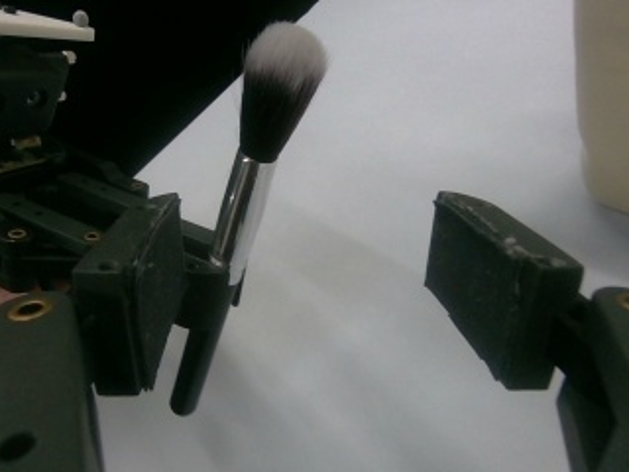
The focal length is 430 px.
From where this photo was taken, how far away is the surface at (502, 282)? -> 83 millimetres.
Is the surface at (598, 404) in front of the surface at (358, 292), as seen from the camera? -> Yes.
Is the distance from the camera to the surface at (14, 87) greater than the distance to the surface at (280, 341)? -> No.
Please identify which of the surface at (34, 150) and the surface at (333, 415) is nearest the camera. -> The surface at (34, 150).
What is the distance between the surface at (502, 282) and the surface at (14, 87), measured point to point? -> 183 millimetres.
